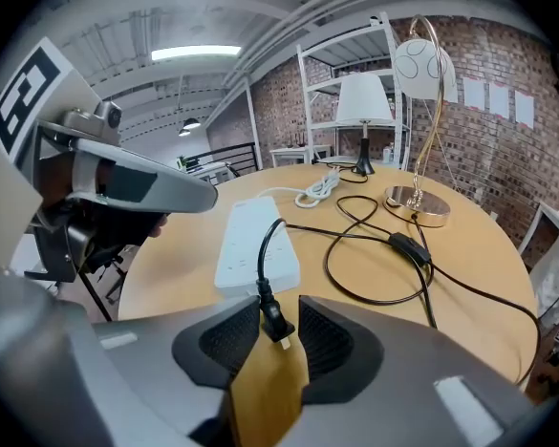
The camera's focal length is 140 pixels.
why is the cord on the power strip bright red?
it isn't red, the power strip's cord is white.
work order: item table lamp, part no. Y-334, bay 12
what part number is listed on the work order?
the part number listed is Y-334.
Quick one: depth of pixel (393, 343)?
Approximately 39 millimetres.
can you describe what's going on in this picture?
a gripper is holding the plug end of a black cord above a round, light wood table. on the table there are a white power strip and two lamps, with cords running across the surface. behind it are a brick wall with papers on it and a white shelving unit.
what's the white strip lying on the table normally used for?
powering several devices from one outlet
